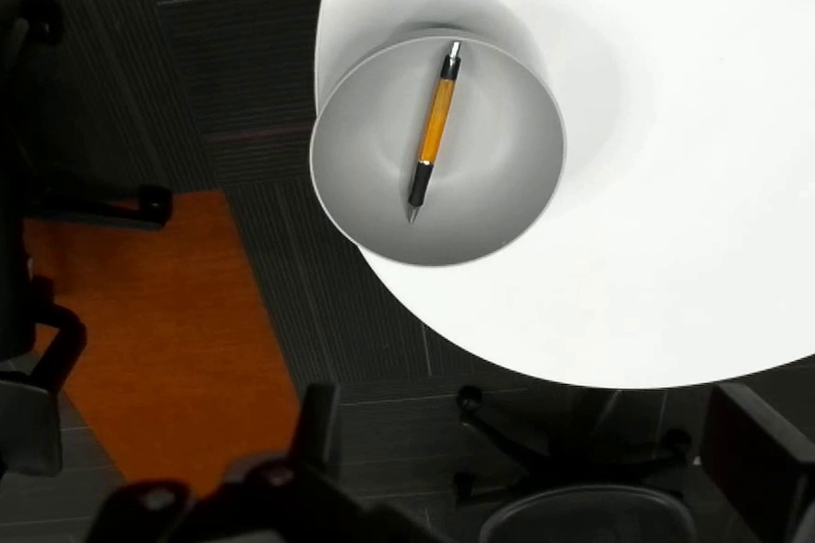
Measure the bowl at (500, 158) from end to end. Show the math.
Actual size ≈ 16.8 cm
Endpoints: (366, 249), (508, 53)
Size in pixels = √((508 - 366)² + (249 - 53)²) = 242 px
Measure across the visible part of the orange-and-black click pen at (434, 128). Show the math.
Actual size ≈ 13.7 cm
Endpoints: (409, 220), (458, 41)
Size in pixels = √((458 - 409)² + (220 - 41)²) = 186 px
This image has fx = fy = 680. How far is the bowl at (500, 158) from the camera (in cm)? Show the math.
Depth = focal length · actual size / size in pixels = 680 · 16.8 / 242 = 47.2 cm
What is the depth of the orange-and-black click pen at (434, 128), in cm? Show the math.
Depth = focal length · actual size / size in pixels = 680 · 13.7 / 186 = 50.1 cm
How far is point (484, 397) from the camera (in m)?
1.83
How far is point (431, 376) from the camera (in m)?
1.78
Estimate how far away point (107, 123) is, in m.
1.31
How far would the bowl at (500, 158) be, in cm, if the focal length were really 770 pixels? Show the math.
Depth = focal length · actual size / size in pixels = 770 · 16.8 / 242 = 53.5 cm
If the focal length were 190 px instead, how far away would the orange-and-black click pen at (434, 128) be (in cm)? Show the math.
Depth = focal length · actual size / size in pixels = 190 · 13.7 / 186 = 14.0 cm
